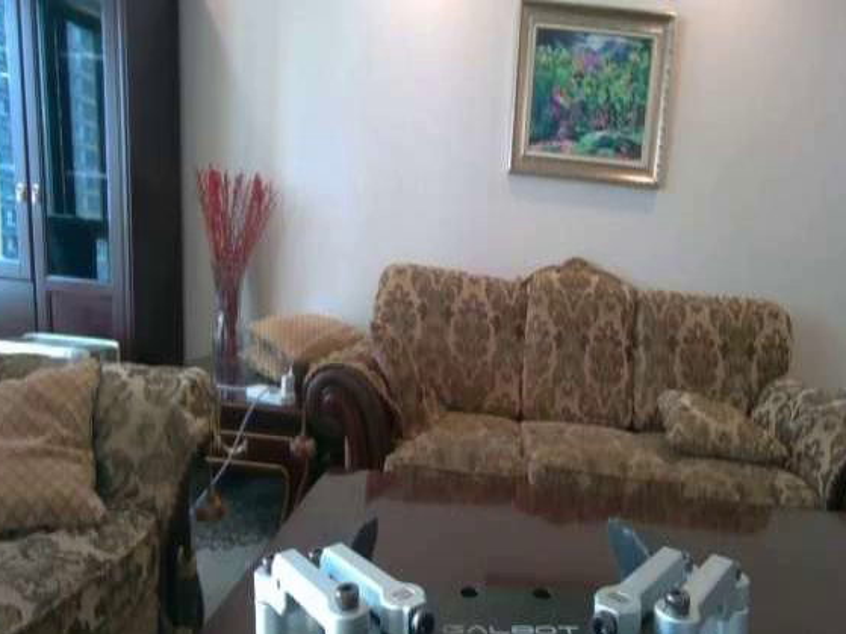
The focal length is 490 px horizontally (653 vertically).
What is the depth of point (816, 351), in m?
2.63
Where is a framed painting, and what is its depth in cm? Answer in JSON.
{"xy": [589, 91], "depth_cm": 255.6}
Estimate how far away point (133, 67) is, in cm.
231.0
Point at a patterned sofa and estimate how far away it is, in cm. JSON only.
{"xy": [584, 380], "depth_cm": 236.0}
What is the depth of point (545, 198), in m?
2.64
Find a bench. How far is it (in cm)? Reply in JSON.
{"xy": [584, 553], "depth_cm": 108.3}
